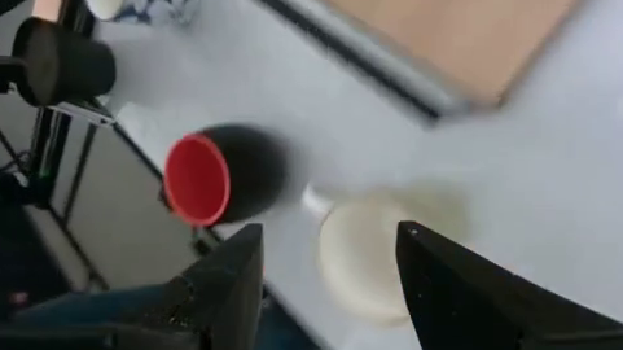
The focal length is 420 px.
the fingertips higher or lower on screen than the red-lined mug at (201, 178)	lower
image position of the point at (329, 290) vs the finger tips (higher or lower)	lower
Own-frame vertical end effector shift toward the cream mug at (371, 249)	down
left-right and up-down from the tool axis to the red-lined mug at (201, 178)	9.9 cm to the left; 10.4 cm down
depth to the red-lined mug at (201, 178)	42.6 cm
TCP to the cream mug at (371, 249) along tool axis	15.7 cm
